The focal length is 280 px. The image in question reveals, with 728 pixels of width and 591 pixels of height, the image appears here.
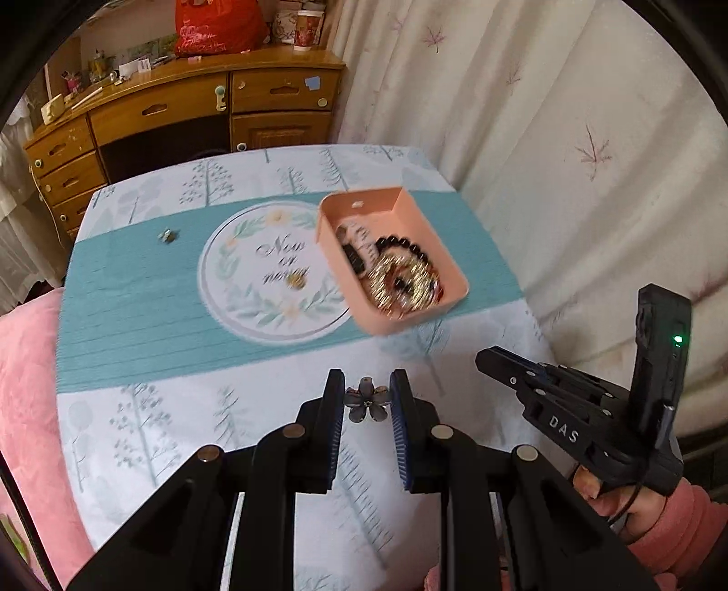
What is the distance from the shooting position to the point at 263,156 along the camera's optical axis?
40.2 centimetres

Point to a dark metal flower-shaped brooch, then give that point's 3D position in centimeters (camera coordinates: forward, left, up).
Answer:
(367, 402), at (12.5, -0.2, -4.4)

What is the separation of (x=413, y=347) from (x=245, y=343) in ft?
0.588

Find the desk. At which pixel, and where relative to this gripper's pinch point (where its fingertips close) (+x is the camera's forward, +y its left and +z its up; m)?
(137,436), offset (0.057, 0.222, -0.092)

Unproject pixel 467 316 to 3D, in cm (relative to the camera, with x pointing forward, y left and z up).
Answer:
(34.3, -13.4, -1.1)

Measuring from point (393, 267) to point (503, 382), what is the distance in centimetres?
17.2

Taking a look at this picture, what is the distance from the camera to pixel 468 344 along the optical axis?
324mm

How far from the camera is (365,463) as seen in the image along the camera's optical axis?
0.777 ft

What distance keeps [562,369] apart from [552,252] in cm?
21.7

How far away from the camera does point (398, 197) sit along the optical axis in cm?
37.2

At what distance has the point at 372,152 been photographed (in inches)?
18.56

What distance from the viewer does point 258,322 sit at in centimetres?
27.6

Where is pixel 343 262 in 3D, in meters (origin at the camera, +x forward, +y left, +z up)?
(0.283, 0.019, 0.047)

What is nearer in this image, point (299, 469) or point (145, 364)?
point (299, 469)

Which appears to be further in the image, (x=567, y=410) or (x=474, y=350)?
(x=474, y=350)

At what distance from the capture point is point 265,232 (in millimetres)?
330

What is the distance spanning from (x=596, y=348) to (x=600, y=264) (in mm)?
116

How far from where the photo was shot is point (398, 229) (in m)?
0.383

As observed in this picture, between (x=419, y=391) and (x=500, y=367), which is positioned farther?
(x=419, y=391)
